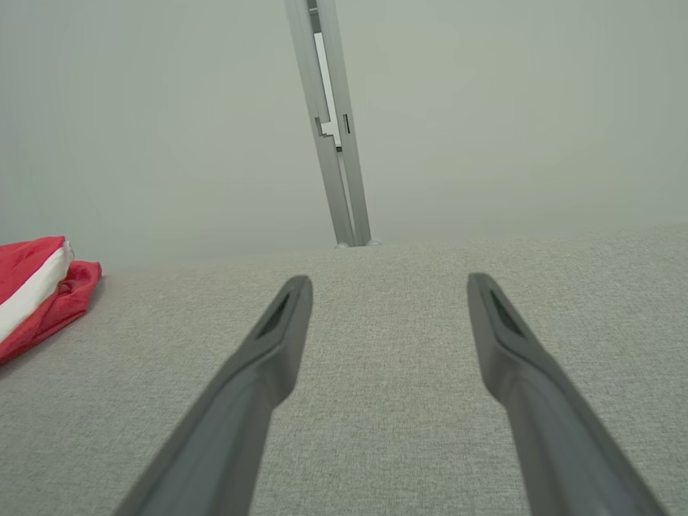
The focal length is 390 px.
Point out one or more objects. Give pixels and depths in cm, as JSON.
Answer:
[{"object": "grey metal post", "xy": [331, 170], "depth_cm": 77.0}]

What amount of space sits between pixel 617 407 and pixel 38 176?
1.12 m

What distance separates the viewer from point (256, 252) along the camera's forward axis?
2.893 ft

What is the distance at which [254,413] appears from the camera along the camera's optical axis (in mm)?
73

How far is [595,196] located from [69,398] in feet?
2.67

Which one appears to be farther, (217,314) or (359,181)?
(359,181)

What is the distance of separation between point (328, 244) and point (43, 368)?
540 millimetres

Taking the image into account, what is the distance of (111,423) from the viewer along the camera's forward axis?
29.7 cm

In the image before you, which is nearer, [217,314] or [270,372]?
[270,372]

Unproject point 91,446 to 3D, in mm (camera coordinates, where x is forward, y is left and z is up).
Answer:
(282, 176, -132)

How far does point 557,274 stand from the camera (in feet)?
1.18

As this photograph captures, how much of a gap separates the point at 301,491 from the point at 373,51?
65.7 centimetres

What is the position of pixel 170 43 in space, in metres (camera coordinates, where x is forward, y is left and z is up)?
(0.720, 0.314, 0.389)

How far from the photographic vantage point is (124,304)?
0.46 meters

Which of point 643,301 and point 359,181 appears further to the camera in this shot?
point 359,181

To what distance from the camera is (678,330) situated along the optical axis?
0.27 meters

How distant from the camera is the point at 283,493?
0.22m

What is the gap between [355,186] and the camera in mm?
776
